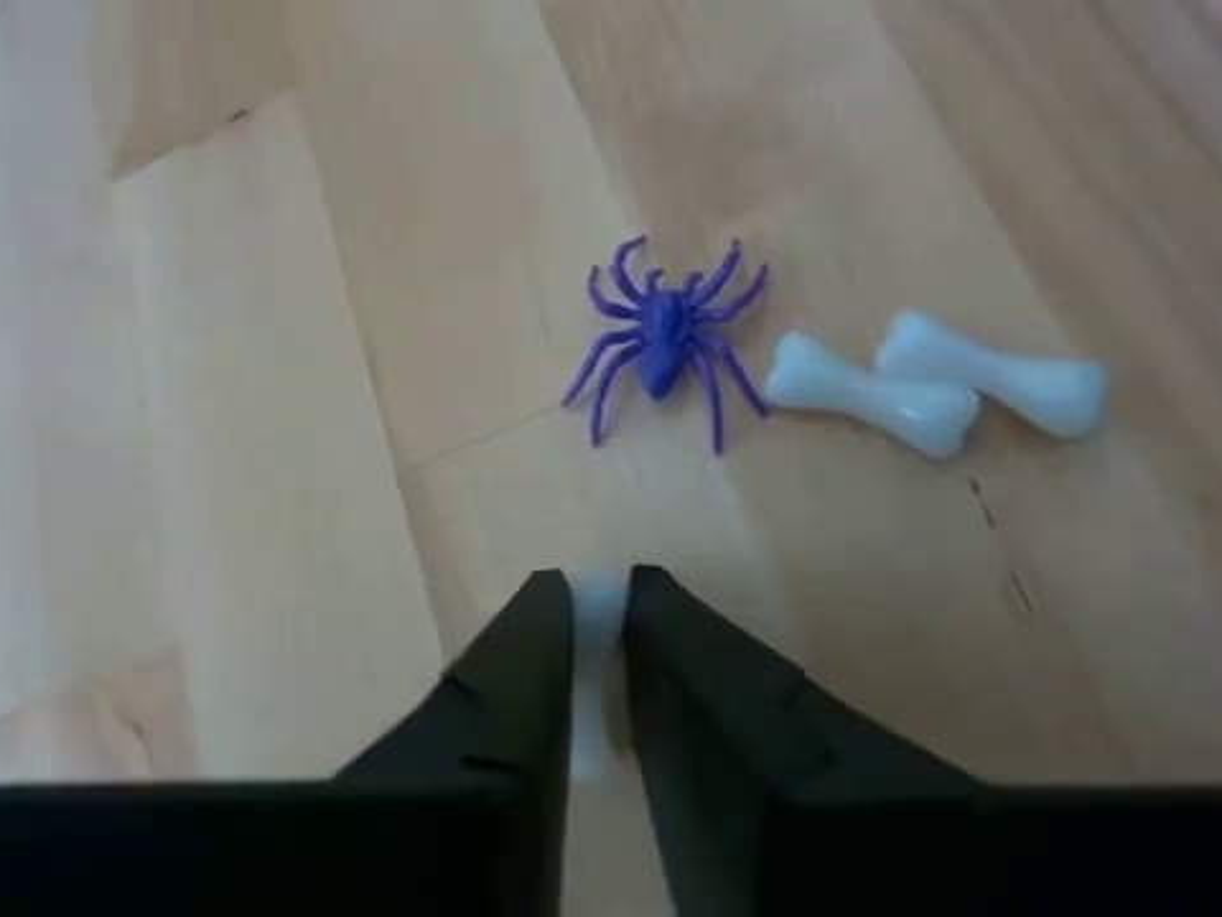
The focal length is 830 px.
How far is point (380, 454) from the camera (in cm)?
12.0
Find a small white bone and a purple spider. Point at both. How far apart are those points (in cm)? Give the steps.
Small white bone: at (922, 411), depth: about 9.6 cm
Purple spider: at (668, 342), depth: about 10.8 cm
Difference in the image plane: about 3.0 cm
Depth difference = 10.8 - 9.6 = 1.2 cm
Straight-line distance = sqrt(difference in the image plane^2 + depth difference^2) = sqrt(3.0^2 + 1.2^2) = 3.2 cm
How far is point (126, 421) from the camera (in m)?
0.14
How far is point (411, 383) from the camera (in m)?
0.12
